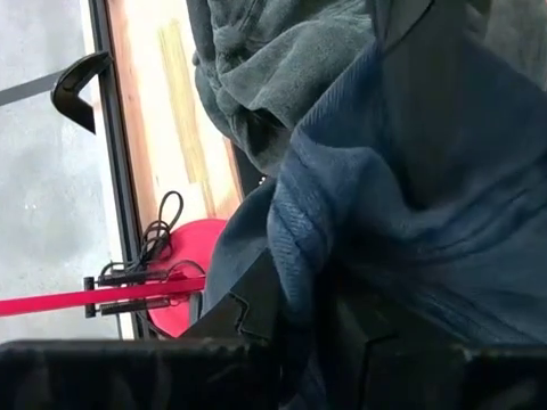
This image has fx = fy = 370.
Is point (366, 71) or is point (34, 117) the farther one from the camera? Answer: Given point (366, 71) and point (34, 117), the farther one from the lens is point (34, 117).
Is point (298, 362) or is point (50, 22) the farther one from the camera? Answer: Given point (298, 362) and point (50, 22), the farther one from the lens is point (50, 22).
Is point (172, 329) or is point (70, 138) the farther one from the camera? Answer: Given point (172, 329) and point (70, 138), the farther one from the lens is point (70, 138).
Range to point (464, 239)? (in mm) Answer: Point (464, 239) appears at a camera distance of 97 mm.
